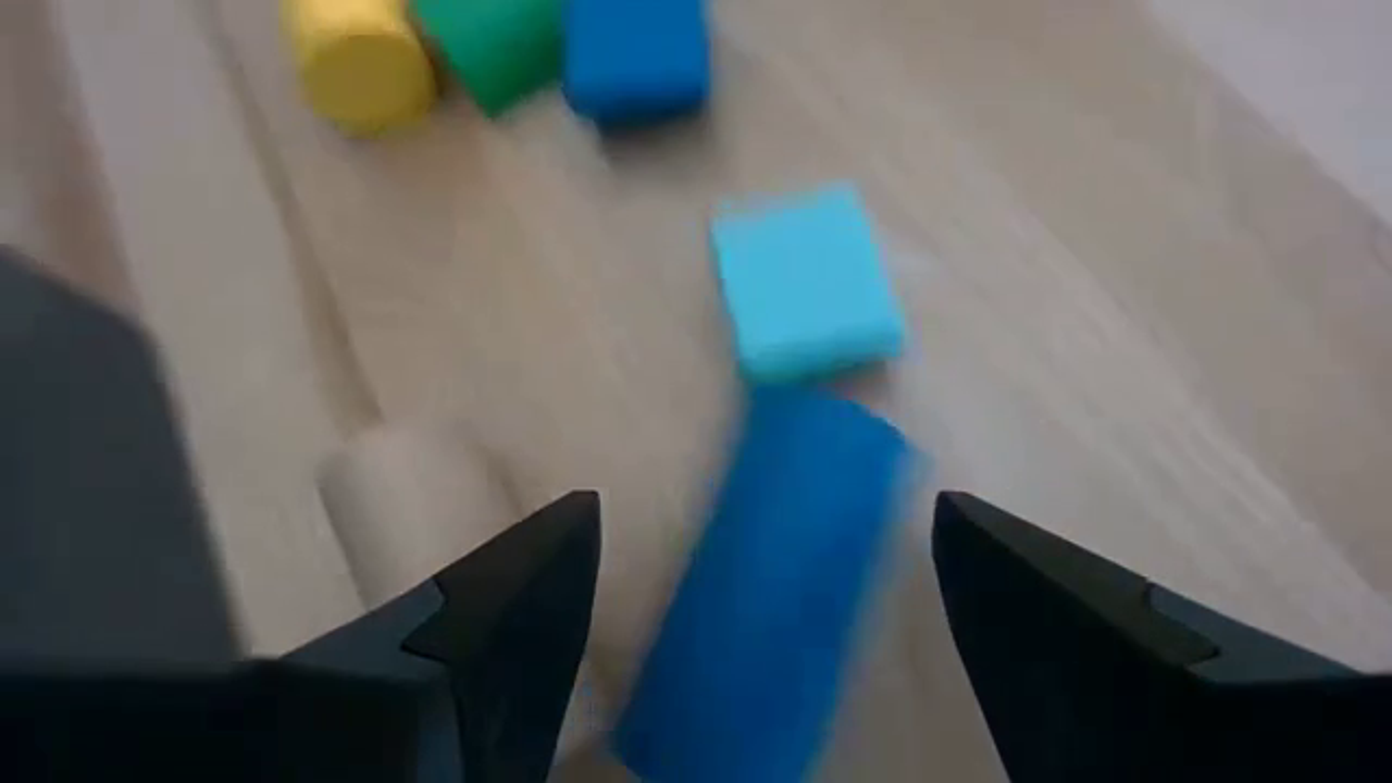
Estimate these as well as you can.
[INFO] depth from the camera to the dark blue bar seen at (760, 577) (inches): 4
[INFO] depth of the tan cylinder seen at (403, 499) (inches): 5
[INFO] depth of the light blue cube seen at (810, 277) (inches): 5
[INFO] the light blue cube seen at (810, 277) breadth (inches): 1
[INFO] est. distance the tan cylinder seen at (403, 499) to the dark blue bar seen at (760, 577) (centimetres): 6
